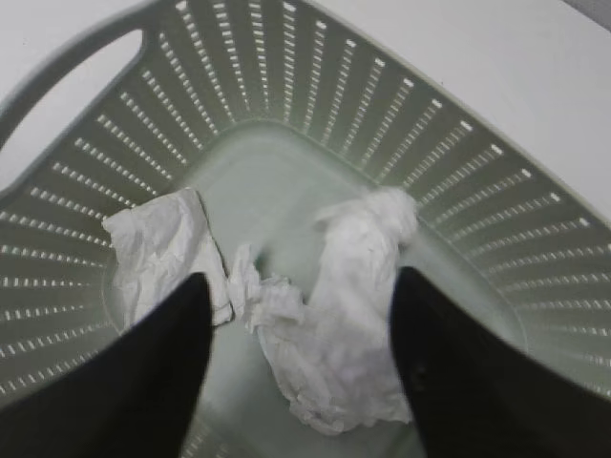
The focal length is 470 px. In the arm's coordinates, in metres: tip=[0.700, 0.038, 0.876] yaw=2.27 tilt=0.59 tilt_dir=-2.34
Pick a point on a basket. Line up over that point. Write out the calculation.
Basket: pixel (260, 104)
Spot straight below the gripper: (312, 300)
Error right in the picture ≈ -0.021 m
Error up in the picture ≈ 0.083 m
Picture right, in the arm's axes = (cos(yaw), sin(yaw)) = (cos(2.27), sin(2.27)) = (-0.644, 0.765)
Picture up, in the arm's axes = (-sin(yaw), cos(yaw)) = (-0.765, -0.644)
Move = error right × picture right + error up × picture up = -0.021 × (-0.644, 0.765) + 0.083 × (-0.765, -0.644) = (-0.050, -0.070) m
Goal = tip + move = (0.700, 0.038) + (-0.050, -0.070) = (0.650, -0.032) m
Length of the move = √((-0.050)² + (-0.070)²) = 0.086 m
Lined up already (within 0.02 m)? 0.086 ≥ 0.02, so no
